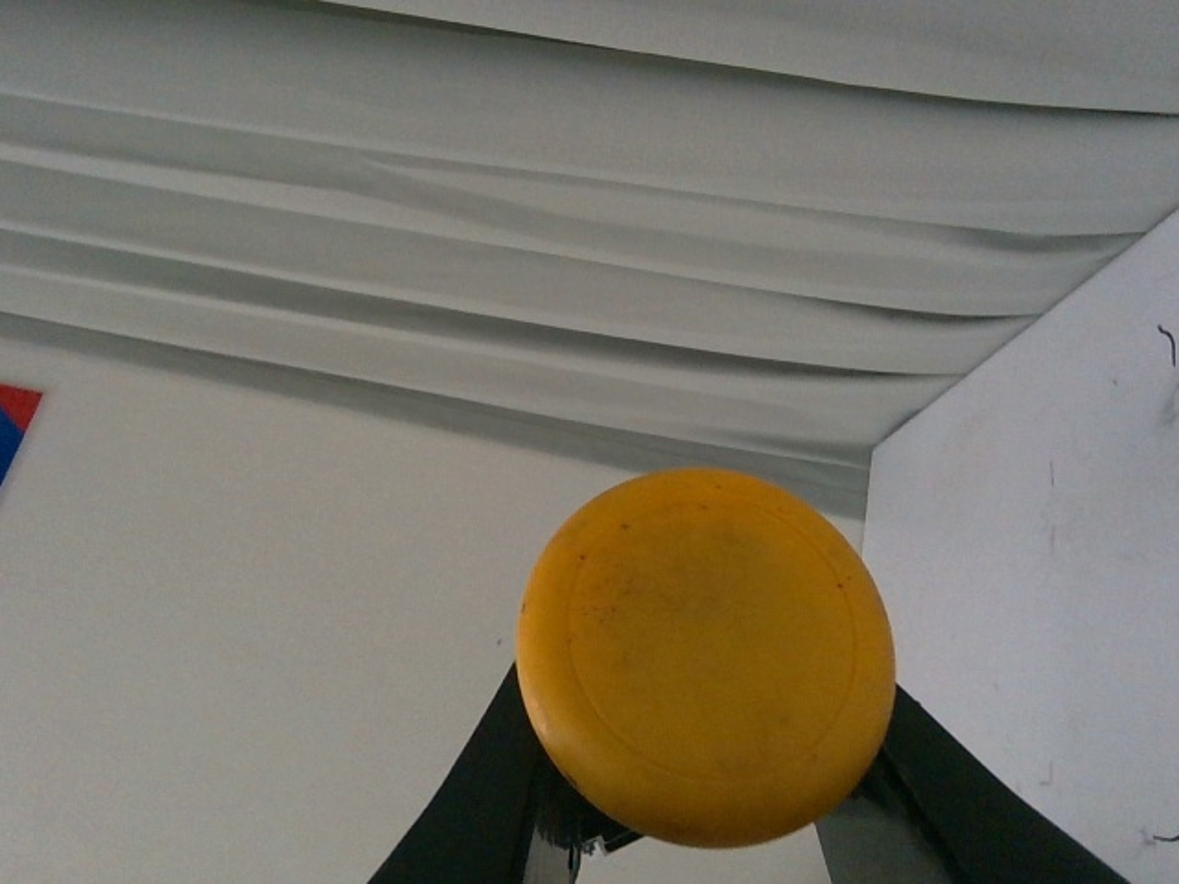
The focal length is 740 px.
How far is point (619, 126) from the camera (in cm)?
40.0
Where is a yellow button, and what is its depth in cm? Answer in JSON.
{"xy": [706, 639], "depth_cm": 6.8}
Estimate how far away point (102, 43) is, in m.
0.39
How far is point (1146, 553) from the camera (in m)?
0.42
